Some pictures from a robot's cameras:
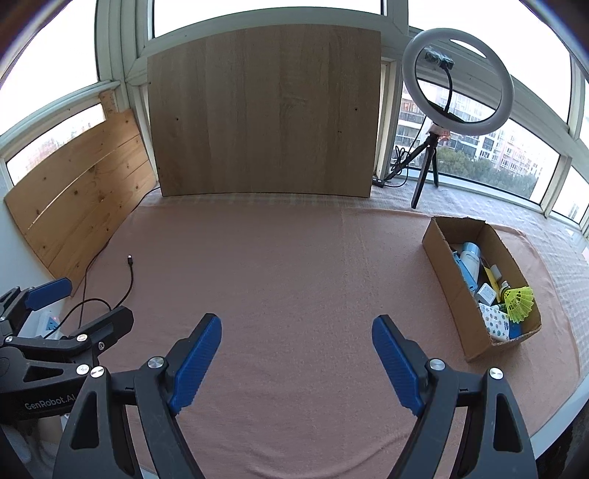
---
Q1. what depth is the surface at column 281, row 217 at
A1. 46.0 centimetres

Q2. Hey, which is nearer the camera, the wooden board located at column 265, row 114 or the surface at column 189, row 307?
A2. The surface at column 189, row 307

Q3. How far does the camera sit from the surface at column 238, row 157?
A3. 48.0 centimetres

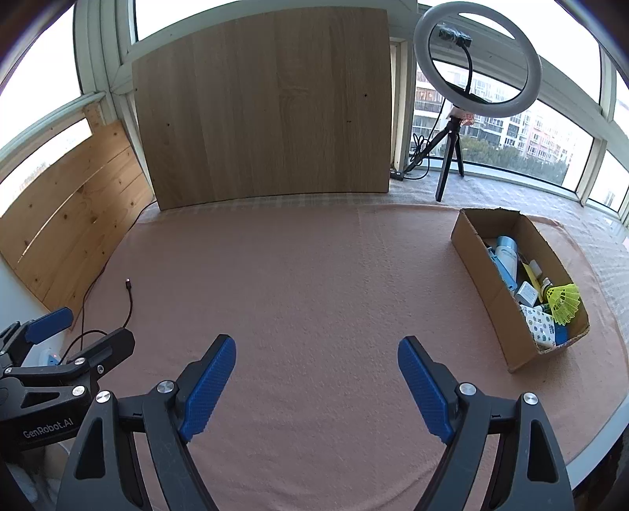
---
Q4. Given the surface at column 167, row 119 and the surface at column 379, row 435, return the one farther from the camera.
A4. The surface at column 167, row 119

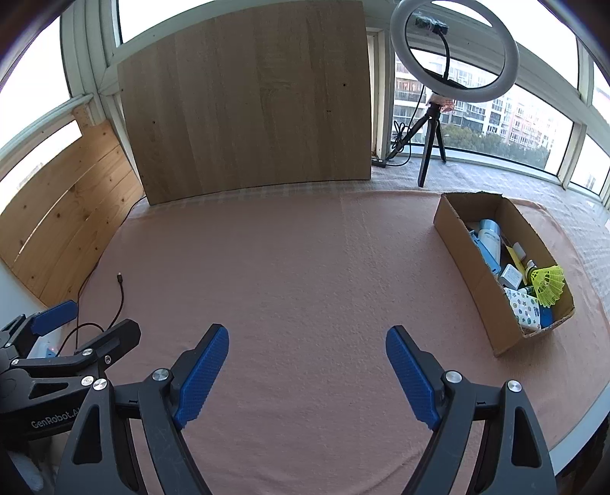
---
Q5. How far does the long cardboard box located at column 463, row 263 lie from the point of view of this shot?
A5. 28.6 centimetres

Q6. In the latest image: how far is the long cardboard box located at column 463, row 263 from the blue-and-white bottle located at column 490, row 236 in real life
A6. 8.0 centimetres

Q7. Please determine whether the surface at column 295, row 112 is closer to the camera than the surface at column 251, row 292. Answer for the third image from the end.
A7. No

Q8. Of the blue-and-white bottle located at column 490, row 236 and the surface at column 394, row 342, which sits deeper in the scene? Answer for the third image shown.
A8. The blue-and-white bottle located at column 490, row 236

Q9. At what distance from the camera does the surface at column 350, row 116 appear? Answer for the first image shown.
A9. 40.7 centimetres

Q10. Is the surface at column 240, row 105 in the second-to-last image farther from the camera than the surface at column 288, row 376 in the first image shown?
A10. Yes

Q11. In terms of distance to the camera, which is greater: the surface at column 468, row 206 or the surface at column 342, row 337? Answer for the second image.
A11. The surface at column 468, row 206

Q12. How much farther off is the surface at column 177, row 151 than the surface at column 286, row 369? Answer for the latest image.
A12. 18.3 centimetres

